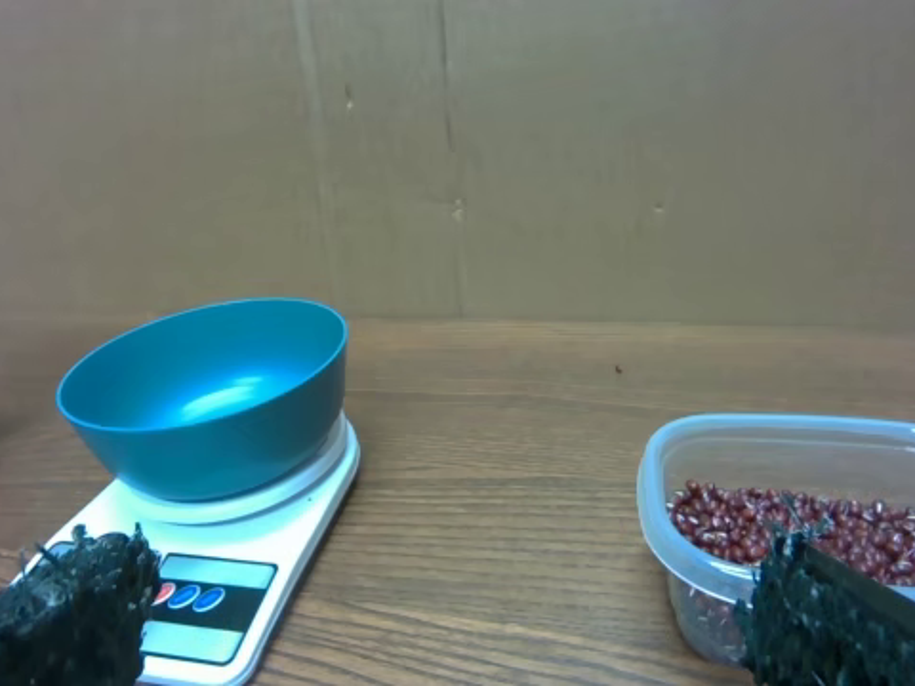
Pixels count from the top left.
Suppose another picture is butted against this photo's right edge. Is the blue bowl at pixel x=203, y=399 nearer that shared border than the opposite edge? No.
Hit the blue bowl at pixel x=203, y=399 sideways toward the farthest side edge of the frame. Which way is that, left or right? Right.
